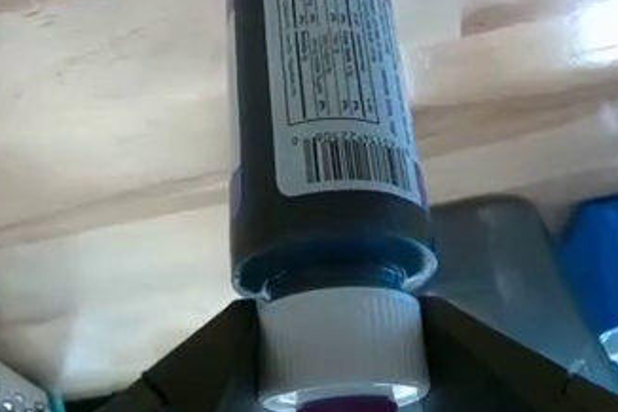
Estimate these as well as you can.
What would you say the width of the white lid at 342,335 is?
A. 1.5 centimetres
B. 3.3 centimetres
A
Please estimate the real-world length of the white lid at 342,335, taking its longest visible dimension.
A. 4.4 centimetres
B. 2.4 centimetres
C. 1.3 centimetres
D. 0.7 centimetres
B
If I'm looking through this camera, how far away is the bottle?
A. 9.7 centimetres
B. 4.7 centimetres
A
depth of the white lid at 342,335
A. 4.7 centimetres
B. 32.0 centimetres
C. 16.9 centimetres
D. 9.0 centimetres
D
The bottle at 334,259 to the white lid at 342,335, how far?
1.3 centimetres
